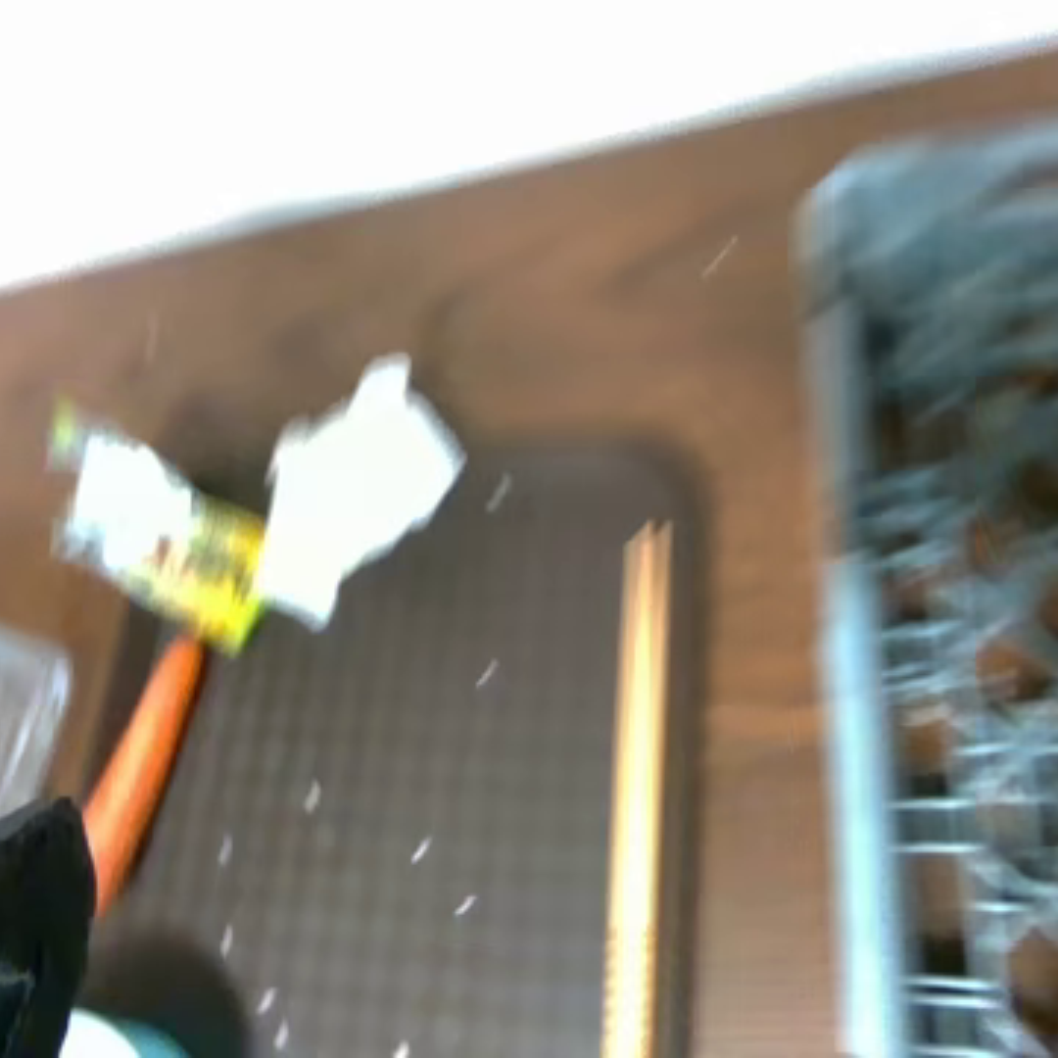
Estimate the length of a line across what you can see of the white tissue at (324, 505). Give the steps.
True size: about 12.3 cm
Edge pixels: (256, 576), (424, 403)
Apparent size = sqrt((424 - 256)^2 + (576 - 403)^2) = 241 px
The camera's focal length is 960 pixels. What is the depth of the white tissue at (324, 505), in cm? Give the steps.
Distance from the camera = focal length * true size / apparent size = 960 * 12.3 / 241 = 49.0 cm
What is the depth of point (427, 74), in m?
0.498
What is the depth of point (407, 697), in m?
0.445
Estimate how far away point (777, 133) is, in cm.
51.2
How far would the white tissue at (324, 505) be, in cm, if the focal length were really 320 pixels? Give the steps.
Distance from the camera = focal length * true size / apparent size = 320 * 12.3 / 241 = 16.3 cm
